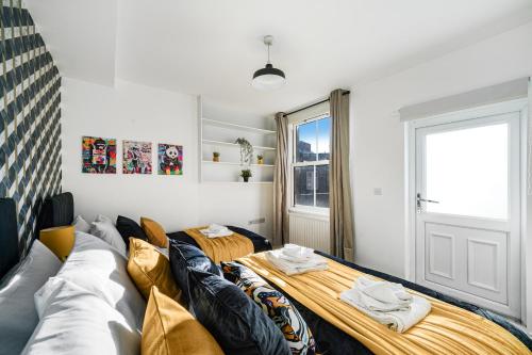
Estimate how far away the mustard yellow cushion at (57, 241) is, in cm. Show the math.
Opposite edges: (39, 238), (75, 238)
Actual size ≈ 23.7 cm
Apparent size = 75 − 39 = 36 px
Focal length ≈ 240 px
Depth = focal length × actual size ÷ apparent size = 240 × 23.7 ÷ 36 = 158.0 cm
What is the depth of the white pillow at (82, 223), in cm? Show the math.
Opposite edges: (80, 215), (80, 231)
Actual size ≈ 14.8 cm
Apparent size = 231 − 215 = 16 px
Depth = focal length × actual size ÷ apparent size = 240 × 14.8 ÷ 16 = 222.0 cm
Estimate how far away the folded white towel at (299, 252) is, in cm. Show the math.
Opposite edges: (281, 249), (313, 257)
Actual size ≈ 26.9 cm
Apparent size = √((313 − 281)² + (257 − 249)²) = 33 px
Depth = focal length × actual size ÷ apparent size = 240 × 26.9 ÷ 33 = 195.6 cm
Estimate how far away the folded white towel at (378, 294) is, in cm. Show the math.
Opposite edges: (352, 287), (411, 299)
Actual size ≈ 33.6 cm
Apparent size = √((411 − 352)² + (299 − 287)²) = 60 px
Depth = focal length × actual size ÷ apparent size = 240 × 33.6 ÷ 60 = 134.4 cm
